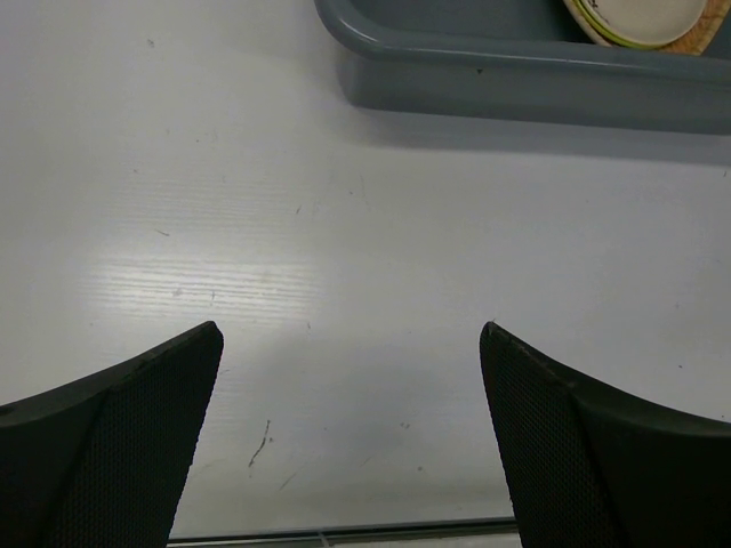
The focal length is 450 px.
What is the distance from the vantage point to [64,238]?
1.179 ft

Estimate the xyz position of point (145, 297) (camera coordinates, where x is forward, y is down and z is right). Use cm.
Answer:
(36.6, 1.6, -18.0)

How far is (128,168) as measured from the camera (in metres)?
0.373

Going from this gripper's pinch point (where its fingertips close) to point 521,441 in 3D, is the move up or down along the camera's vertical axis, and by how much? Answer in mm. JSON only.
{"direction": "down", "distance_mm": 23}

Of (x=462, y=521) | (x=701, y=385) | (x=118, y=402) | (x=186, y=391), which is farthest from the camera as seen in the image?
(x=701, y=385)

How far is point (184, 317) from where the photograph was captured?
37.0cm

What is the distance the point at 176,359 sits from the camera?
0.372ft

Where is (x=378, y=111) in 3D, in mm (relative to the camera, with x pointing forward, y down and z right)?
(415, -155, 12)

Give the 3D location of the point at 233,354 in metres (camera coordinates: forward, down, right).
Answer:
(0.374, 0.064, -0.110)

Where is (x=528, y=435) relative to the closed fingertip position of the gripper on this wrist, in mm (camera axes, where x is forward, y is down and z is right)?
(-47, 20, 44)

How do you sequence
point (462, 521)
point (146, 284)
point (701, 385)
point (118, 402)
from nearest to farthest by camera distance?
1. point (118, 402)
2. point (146, 284)
3. point (462, 521)
4. point (701, 385)

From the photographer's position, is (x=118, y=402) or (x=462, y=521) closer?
(x=118, y=402)

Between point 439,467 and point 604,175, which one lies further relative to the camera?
point 604,175

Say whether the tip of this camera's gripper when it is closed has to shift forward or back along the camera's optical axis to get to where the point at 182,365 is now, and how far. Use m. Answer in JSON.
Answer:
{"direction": "back", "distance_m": 0.033}

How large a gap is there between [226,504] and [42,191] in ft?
0.967

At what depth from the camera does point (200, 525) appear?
1.171 ft

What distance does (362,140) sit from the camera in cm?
41.1

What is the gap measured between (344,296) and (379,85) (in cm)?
17.6

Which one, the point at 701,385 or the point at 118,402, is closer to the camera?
the point at 118,402

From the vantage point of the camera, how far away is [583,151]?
45.0 centimetres

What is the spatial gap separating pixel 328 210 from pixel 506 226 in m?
0.170

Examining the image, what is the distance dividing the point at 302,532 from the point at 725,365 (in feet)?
1.467

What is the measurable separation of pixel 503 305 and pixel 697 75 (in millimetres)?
224

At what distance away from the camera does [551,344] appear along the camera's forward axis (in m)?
0.423

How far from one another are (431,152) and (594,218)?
0.584 feet

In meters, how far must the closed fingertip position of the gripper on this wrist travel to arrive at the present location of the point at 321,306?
0.243

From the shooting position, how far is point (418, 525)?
1.267ft
